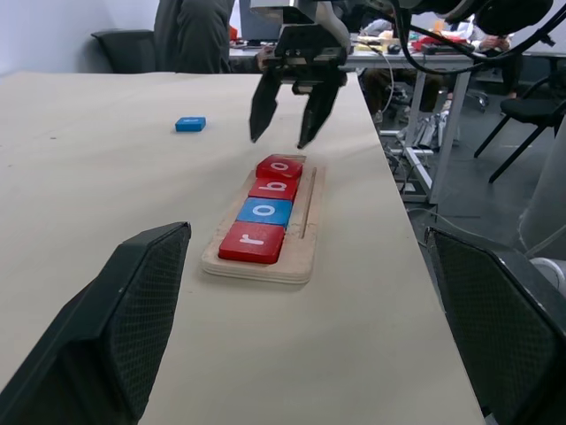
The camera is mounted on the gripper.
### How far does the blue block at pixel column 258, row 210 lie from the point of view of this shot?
The blue block at pixel column 258, row 210 sits about 21.7 cm away.

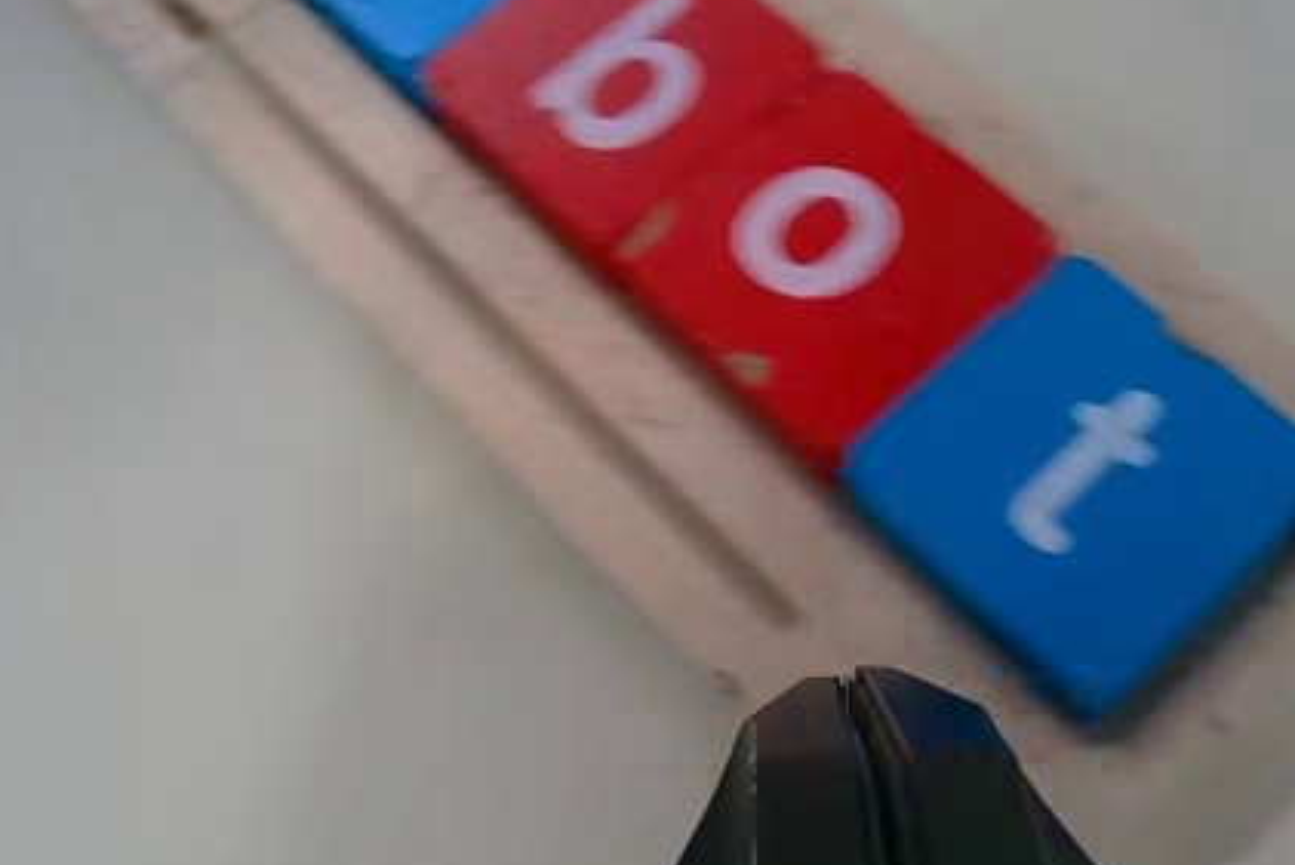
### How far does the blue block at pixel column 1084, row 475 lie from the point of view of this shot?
The blue block at pixel column 1084, row 475 sits about 11.0 cm away.

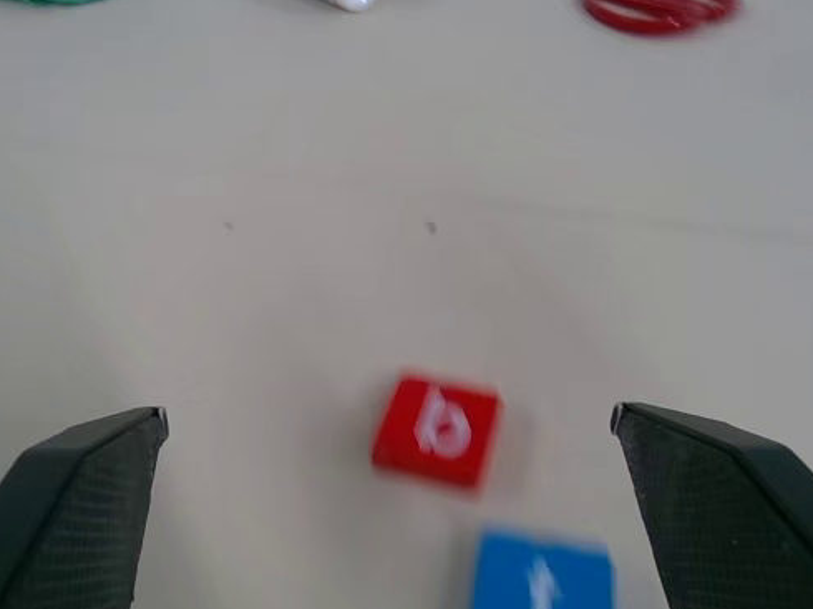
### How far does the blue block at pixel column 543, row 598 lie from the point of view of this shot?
The blue block at pixel column 543, row 598 sits about 15.5 cm away.

